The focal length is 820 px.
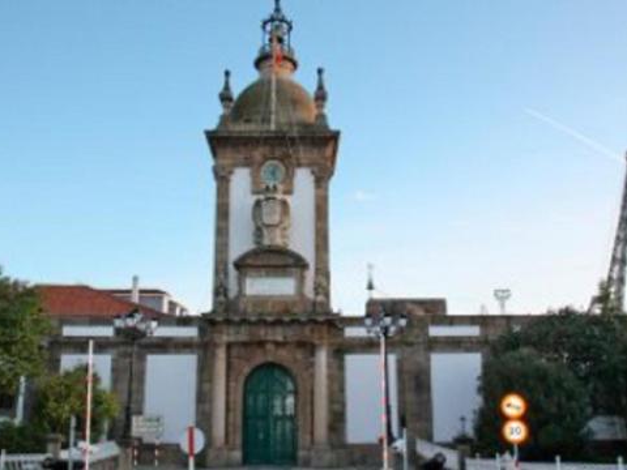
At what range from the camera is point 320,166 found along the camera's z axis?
31.8 metres

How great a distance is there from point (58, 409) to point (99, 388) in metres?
1.98

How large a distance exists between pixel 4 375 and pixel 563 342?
1861cm

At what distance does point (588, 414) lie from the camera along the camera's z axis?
26.3m

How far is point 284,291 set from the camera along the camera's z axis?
30050 mm

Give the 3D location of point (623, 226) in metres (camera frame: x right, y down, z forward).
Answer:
(23.19, -0.64, 61.59)

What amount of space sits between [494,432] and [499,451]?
2.56 feet

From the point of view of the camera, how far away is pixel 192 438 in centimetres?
1470

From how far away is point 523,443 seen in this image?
86.4ft

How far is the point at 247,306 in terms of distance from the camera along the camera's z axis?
97.5 ft

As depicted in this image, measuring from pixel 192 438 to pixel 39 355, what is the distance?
1507cm

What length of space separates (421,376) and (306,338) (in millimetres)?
4537

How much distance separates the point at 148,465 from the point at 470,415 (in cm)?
1161

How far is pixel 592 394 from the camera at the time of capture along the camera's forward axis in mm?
27701

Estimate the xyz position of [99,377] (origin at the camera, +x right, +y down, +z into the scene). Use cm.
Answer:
(-783, 524, 2994)

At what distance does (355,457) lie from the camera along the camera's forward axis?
29.3 metres

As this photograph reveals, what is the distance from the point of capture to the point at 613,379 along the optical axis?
1100 inches

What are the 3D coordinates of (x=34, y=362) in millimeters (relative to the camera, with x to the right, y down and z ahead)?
(-9357, 4271, 27353)
